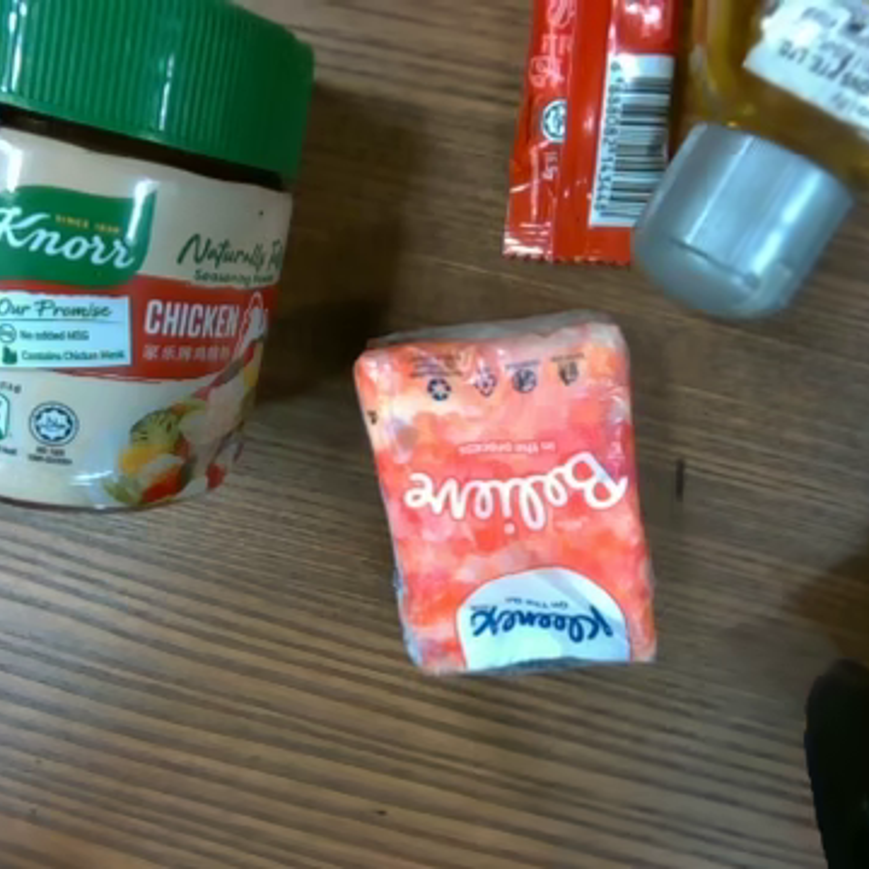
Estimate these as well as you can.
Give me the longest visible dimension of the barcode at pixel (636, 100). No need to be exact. 3cm
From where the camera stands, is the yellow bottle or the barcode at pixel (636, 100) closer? the yellow bottle
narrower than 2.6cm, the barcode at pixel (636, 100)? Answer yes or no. yes
